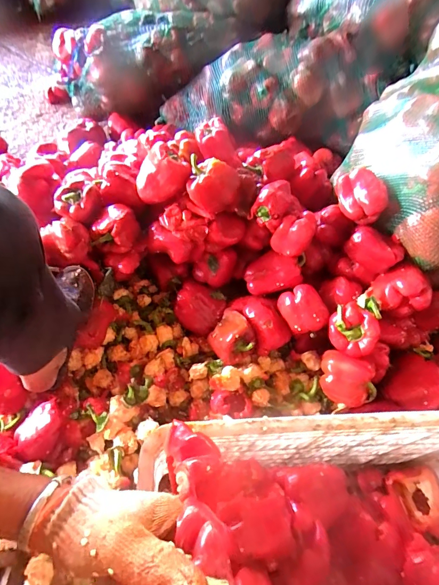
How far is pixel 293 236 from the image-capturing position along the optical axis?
2.310 ft

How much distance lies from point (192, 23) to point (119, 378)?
3.504 feet

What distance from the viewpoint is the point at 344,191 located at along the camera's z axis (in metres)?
0.729

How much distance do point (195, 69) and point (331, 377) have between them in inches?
43.27

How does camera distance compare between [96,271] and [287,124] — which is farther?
[287,124]

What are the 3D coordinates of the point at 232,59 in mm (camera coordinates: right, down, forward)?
(38, -693, 1040)

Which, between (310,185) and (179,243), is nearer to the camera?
(179,243)

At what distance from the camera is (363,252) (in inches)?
28.36

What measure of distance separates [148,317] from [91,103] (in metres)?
0.752

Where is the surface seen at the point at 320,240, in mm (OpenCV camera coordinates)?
(216, -113, 765)

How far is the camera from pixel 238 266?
2.588 ft

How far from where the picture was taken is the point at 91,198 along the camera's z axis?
69.4cm

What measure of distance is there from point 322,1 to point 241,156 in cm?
55.5

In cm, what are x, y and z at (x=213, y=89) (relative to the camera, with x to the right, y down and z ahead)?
(-1.7, -59.9, 103.5)

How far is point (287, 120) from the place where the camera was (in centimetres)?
106.3

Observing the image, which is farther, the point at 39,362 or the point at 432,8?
the point at 432,8

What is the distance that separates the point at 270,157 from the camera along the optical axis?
82.1 centimetres

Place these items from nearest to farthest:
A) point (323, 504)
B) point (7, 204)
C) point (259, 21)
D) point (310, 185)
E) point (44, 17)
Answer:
point (7, 204), point (323, 504), point (310, 185), point (259, 21), point (44, 17)

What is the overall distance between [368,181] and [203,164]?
1.086ft

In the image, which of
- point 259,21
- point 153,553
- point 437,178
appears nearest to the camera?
point 153,553

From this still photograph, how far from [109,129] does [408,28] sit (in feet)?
2.996

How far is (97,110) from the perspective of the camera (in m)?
1.142

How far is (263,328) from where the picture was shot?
2.283ft
